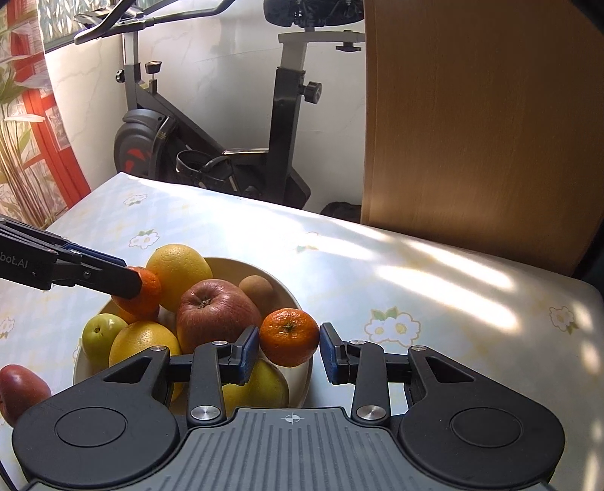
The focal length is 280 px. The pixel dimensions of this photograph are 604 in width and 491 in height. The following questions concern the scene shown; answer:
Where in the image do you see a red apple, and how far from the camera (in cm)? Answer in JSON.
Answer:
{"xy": [217, 314], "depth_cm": 16.5}

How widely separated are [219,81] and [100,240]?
33.76 inches

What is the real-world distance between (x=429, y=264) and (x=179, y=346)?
0.236 m

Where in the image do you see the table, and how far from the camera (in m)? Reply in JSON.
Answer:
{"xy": [415, 287], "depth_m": 0.240}

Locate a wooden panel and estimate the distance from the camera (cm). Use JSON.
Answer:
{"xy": [472, 132], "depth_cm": 20.9}

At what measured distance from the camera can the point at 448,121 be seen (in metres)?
0.214

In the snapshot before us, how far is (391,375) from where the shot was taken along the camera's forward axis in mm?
84

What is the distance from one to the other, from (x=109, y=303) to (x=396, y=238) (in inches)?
11.81

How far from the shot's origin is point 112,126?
990 millimetres

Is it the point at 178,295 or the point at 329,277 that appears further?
the point at 329,277

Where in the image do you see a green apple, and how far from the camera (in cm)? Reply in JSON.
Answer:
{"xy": [102, 334], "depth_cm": 17.7}

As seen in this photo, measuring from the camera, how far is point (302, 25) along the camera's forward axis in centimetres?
42.5

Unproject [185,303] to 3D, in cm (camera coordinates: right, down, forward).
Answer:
(-6.9, 2.6, 17.6)

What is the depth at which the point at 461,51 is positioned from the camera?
0.523 feet

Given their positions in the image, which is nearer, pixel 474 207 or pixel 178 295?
pixel 178 295

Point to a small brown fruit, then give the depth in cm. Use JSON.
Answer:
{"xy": [257, 289], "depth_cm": 21.6}

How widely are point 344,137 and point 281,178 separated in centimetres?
32.0

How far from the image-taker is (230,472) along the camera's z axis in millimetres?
40

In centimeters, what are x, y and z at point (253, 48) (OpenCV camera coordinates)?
(-12.4, -73.8, 75.4)

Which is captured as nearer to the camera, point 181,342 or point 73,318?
point 181,342

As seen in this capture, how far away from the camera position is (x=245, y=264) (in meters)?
0.238

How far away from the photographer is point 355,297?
24.0 cm

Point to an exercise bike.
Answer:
(211,151)
